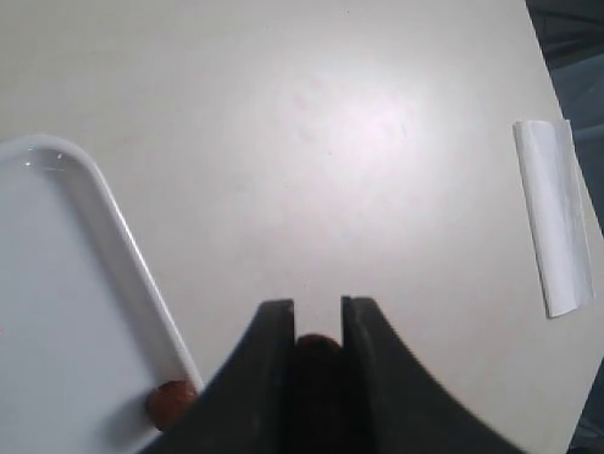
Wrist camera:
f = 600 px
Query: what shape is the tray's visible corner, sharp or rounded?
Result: The tray's visible corner is rounded.
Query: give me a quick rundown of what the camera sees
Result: A pale tabletop fills most of the view, with part of a white tray on the left and a folded white paper or tissue near the right edge. A dark reddish-brown round item sits in the tray, and another is between the dark gripper fingers at the bottom. Beyond the table on the right it's dark.
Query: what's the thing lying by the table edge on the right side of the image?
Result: It's a folded white strip that looks like paper or tissue.
Query: What's the distance to the reddish-brown date at (317, 353) from the camera position? (Unit: centimeters) No need to be exact.
Result: 11 cm
Query: Of the white paper strip at (555, 217) and the point at (156, 153), which has the smaller depth?
Result: The point at (156, 153)
